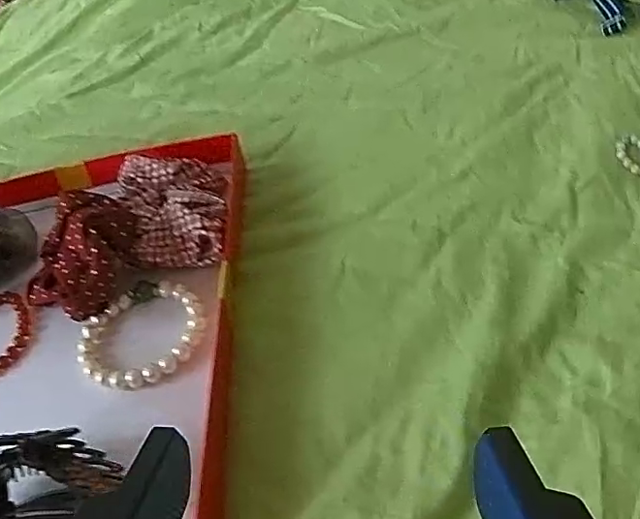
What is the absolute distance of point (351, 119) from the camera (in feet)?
1.30

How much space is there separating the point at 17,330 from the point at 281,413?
0.17m

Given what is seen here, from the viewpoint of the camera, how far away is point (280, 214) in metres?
0.35

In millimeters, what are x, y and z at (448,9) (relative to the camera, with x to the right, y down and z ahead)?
(106, -211, 462)

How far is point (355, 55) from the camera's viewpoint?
44.5 centimetres

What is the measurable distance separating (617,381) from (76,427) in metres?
0.26

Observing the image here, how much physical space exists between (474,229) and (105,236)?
0.19m

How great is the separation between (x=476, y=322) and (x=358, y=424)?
0.07 metres

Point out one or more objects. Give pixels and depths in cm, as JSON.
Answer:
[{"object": "green bedspread", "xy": [436, 239], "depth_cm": 31.1}, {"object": "red-rimmed tray", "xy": [185, 412], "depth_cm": 26.7}]

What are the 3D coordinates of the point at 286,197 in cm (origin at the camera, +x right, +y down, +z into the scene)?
(-2.0, -3.8, 36.1)

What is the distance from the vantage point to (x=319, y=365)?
0.902 feet

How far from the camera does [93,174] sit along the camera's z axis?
1.275 feet

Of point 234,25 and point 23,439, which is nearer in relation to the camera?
point 23,439

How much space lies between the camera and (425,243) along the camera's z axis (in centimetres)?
31.2

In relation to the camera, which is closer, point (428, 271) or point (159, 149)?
point (428, 271)

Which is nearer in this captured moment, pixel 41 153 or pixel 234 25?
pixel 41 153

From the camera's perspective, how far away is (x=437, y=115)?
0.38 metres

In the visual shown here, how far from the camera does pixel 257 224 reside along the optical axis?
35.0 centimetres
